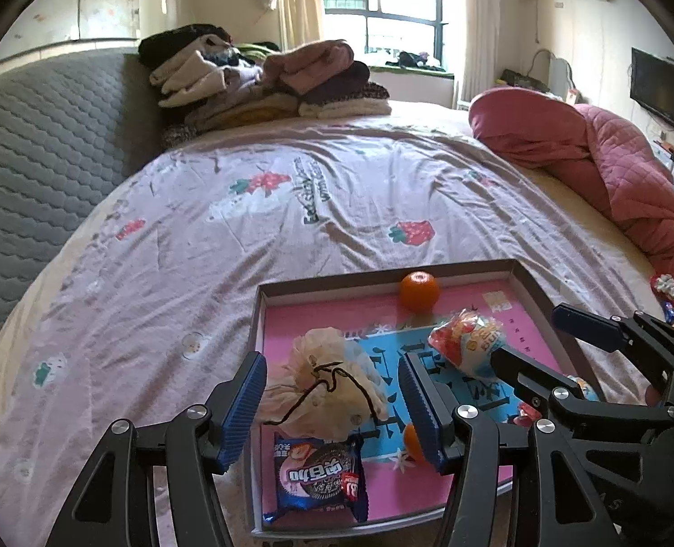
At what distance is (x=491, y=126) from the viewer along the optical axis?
64.1cm

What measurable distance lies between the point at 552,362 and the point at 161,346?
39.7 centimetres

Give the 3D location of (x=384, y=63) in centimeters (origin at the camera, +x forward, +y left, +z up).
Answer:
(221.8, -48.3, 215.5)

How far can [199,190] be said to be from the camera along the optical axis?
0.482 meters

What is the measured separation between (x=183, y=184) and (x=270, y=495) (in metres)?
0.581

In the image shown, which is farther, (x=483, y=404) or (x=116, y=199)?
(x=116, y=199)

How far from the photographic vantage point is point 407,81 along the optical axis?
2181mm

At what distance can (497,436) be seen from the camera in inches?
2.31

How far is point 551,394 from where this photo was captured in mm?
78

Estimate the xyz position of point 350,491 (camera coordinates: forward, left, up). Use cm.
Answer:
(12.9, -0.8, -13.1)

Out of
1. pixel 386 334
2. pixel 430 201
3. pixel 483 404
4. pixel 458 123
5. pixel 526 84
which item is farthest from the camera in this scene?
pixel 526 84

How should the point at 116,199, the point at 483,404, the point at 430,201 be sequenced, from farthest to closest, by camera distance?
the point at 116,199, the point at 430,201, the point at 483,404

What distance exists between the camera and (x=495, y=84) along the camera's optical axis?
6.786 ft

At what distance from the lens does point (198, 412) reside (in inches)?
2.80

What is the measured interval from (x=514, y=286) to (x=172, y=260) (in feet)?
1.459

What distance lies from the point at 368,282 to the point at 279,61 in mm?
1040

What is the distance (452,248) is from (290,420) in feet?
0.979

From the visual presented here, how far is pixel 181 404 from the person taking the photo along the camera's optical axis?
0.194 m

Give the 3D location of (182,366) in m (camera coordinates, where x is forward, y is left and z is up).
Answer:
(0.221, 0.145, -0.086)

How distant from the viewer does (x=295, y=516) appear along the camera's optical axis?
0.131m

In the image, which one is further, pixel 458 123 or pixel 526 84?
pixel 526 84

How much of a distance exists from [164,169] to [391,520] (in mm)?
825

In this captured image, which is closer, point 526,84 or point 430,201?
point 430,201
